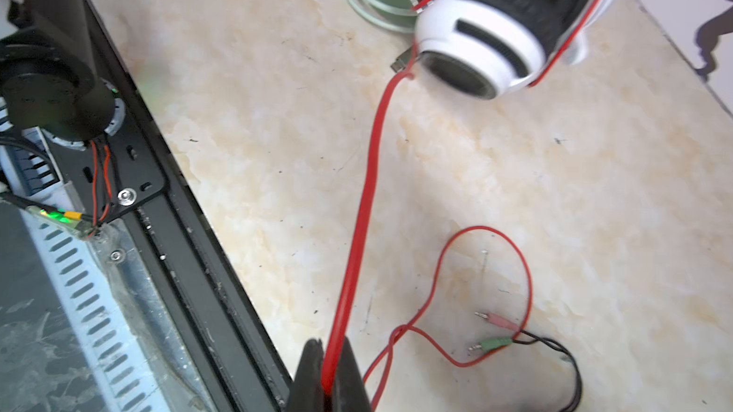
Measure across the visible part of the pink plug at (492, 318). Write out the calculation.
True size ≈ 4.8 cm
Edges: (478, 312), (519, 330)
Size in pixels = sqrt((519 - 478)^2 + (330 - 312)^2) = 45 px
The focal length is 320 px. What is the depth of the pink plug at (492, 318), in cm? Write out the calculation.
Depth = focal length * true size / size in pixels = 320 * 4.8 / 45 = 34.1 cm
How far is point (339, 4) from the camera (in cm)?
40.3
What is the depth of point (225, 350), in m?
0.285
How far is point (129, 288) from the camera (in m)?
0.281
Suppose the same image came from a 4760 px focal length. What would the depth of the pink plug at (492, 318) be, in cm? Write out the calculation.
Depth = focal length * true size / size in pixels = 4760 * 4.8 / 45 = 507.7 cm
